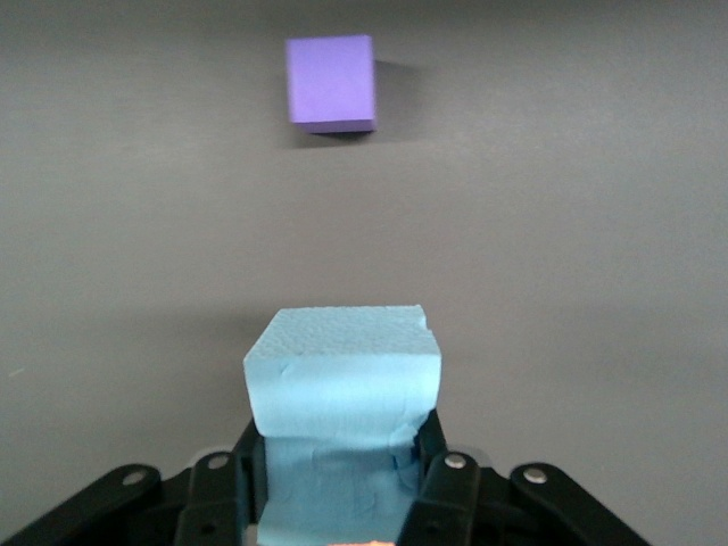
What's nearer the camera in this picture, the spot at column 315, row 394 or the spot at column 611, row 201?
spot at column 315, row 394
I need the actual distance from the spot at column 701, row 173 to the spot at column 315, row 394, not the on-screen one. Measure in millimetres.
410
How far away does the spot at column 352, row 60 sit from the point where this was shot (millimetres)?
323
Guess how far the spot at column 139, row 412 is from the lens. Measure in millimetres.
446
